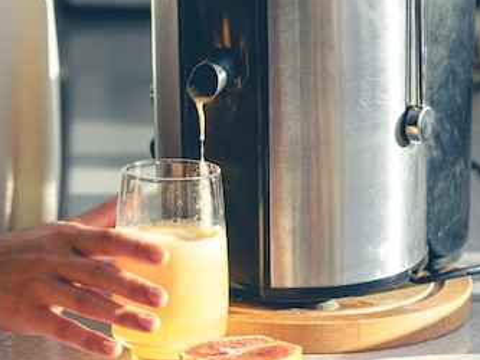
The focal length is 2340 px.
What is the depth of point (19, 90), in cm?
190.8
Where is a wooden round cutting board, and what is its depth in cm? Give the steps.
Position in the image: (361, 317)
Edge pixels: (228, 331), (467, 308)
Span in the image = sqrt((467 - 228)**2 + (331 - 308)**2) = 240 px
Physical span ~ 16.1 cm
Distance from the camera = focal length * physical span / span in the image = 2340 * 16.1 / 240 = 157.0 cm
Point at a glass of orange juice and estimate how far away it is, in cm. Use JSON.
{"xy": [189, 248], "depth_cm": 149.3}
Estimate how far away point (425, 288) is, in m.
1.625
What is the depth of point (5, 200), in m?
1.907
